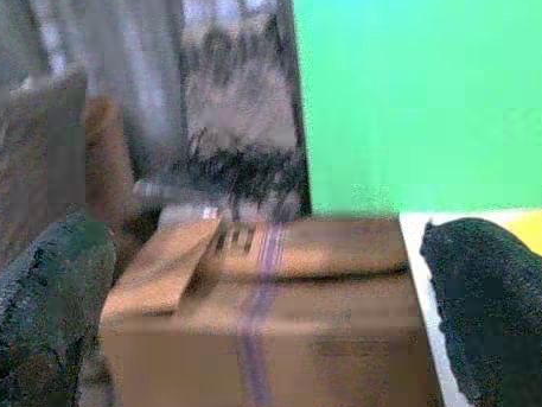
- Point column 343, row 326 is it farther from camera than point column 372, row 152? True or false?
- true
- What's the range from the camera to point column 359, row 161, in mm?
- 505 mm
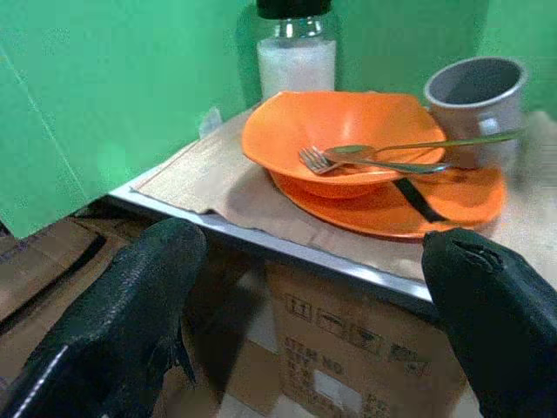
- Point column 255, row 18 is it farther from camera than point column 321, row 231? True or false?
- true
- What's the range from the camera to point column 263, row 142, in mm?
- 357 mm
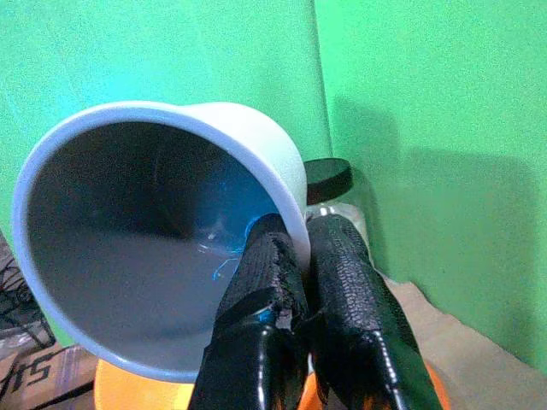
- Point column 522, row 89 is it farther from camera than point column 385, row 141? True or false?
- false
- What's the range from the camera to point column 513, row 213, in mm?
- 240 mm
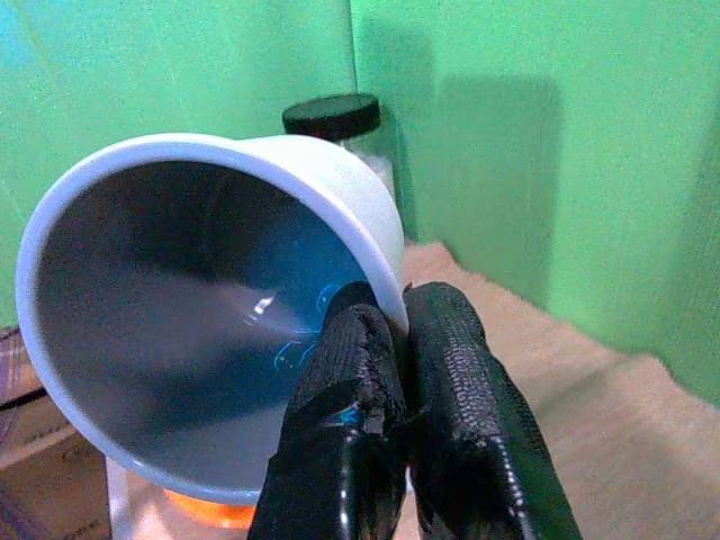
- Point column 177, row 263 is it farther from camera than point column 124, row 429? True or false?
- true
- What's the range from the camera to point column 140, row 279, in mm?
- 129 mm
